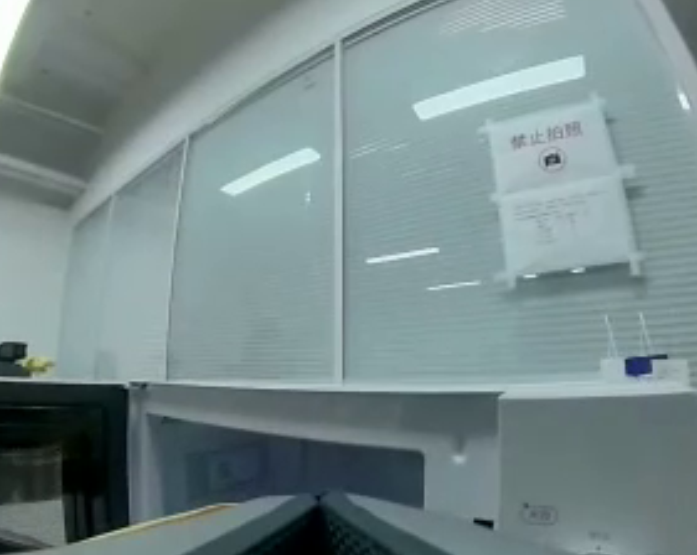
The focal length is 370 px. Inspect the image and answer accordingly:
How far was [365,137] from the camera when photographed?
1297 millimetres

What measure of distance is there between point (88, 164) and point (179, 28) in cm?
165.4

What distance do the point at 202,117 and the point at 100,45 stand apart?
1628 millimetres

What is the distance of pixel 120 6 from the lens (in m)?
2.236

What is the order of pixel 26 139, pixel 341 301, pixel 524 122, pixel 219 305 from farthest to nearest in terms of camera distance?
pixel 26 139
pixel 219 305
pixel 341 301
pixel 524 122

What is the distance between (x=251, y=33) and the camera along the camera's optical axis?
6.280 feet

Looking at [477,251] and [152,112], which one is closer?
[477,251]

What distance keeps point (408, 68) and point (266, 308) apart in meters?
1.023

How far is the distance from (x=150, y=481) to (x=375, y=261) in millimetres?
947

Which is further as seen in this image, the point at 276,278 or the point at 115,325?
the point at 115,325

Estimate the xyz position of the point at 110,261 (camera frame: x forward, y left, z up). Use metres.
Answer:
(2.418, 1.705, 0.142)

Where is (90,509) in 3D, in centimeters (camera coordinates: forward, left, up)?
(26.8, 24.2, -21.5)

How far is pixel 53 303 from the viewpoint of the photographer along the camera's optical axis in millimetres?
2956

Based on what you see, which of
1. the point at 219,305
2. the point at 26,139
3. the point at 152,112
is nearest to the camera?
the point at 219,305

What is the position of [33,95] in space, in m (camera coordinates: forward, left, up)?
(2.751, 2.940, 1.812)

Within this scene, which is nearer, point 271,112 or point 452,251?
point 452,251

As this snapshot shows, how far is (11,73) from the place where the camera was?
2468mm

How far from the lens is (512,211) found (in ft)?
3.135

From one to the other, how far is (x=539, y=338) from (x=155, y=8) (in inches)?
126.07

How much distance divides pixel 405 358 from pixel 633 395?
967 mm

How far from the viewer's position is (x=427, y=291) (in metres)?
1.056

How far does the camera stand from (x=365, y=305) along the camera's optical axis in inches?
45.74

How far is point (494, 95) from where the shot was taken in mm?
1049
